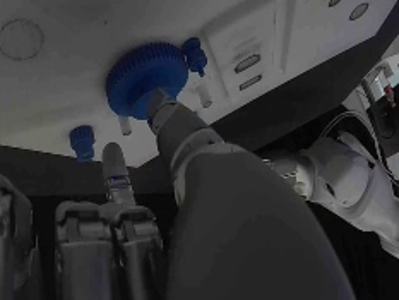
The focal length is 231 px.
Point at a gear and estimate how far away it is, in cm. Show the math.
Location: (149, 77)
Edges: (111, 105), (180, 52)
Apparent span = √((180 − 111)² + (105 − 52)²) = 87 px
Real span ≈ 5.4 cm
Depth = focal length × real span ÷ apparent span = 231 × 5.4 ÷ 87 = 14.3 cm
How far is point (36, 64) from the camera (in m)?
0.107
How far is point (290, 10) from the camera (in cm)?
13.9
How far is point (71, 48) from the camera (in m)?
0.110
